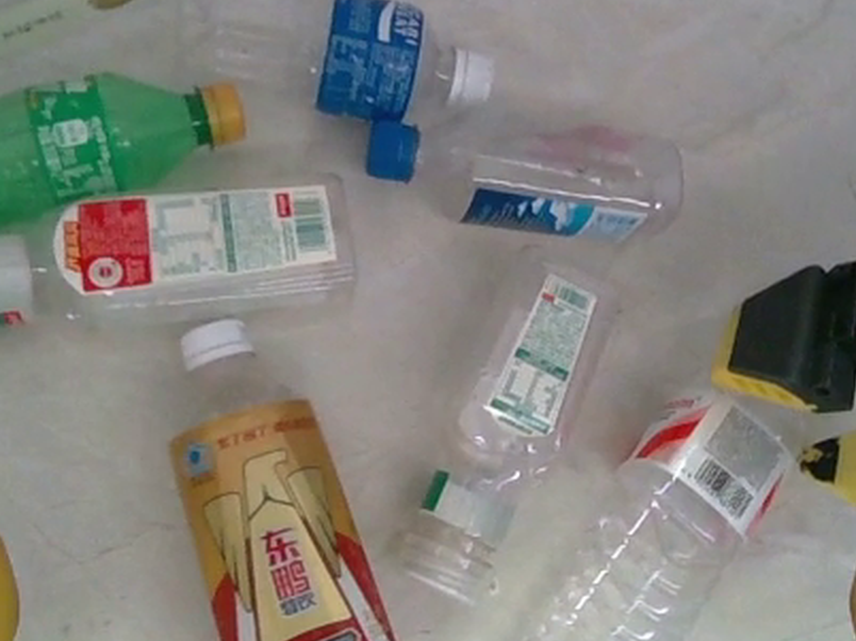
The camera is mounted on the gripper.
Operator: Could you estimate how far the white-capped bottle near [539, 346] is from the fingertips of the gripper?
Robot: 294 mm.
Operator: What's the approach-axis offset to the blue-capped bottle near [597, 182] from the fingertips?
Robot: 327 mm.
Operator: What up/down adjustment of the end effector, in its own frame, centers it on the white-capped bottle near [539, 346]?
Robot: 131 mm down.
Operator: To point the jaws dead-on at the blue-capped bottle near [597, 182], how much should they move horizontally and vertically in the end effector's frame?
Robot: 86 mm right, 78 mm down.
